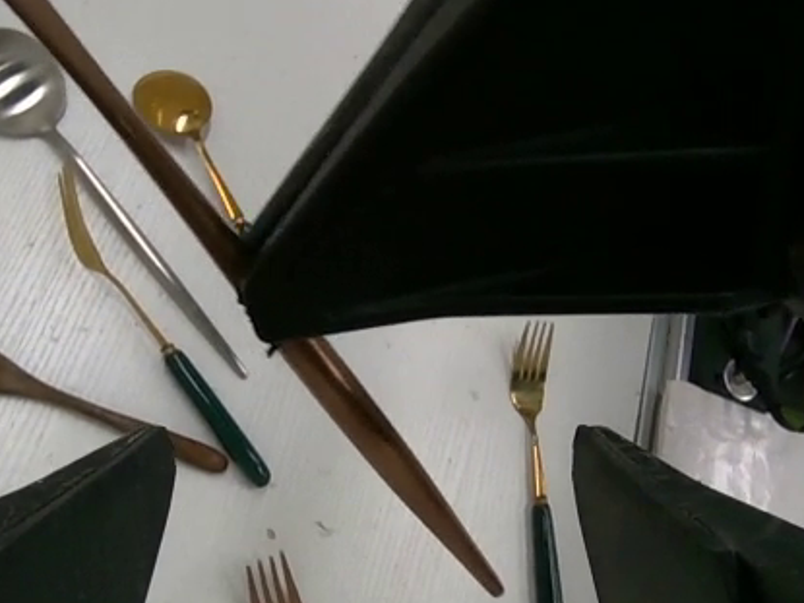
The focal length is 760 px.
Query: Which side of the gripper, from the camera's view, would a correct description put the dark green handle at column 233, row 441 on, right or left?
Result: Left.
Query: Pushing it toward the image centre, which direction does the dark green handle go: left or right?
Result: Right.
